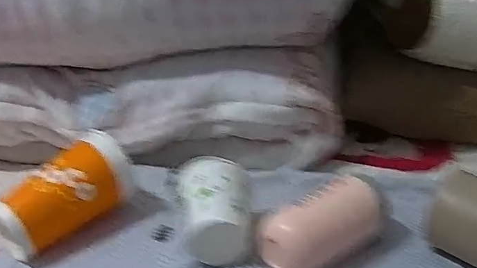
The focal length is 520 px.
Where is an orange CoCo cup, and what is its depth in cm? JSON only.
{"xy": [87, 178], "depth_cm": 45.1}
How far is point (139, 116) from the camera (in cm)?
54.9
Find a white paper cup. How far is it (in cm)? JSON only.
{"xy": [214, 187], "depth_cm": 43.7}
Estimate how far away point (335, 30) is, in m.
0.707
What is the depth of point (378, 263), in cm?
44.1
